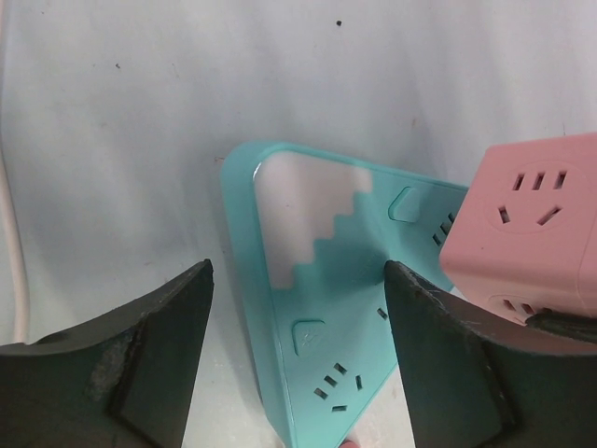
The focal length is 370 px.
Prompt: Is the target, the pink plug at 519,252, left or right of where the fingers are? Return JSON.
Response: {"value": "right"}

Prompt: Current distance from fingertips to the small teal charger? [centimeters] Return JSON.
Response: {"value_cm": 2.9}

Prompt: Checking: how far is the pink plug at 519,252 from my camera right now? [centimeters] Return JSON.
Response: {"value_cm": 11.4}

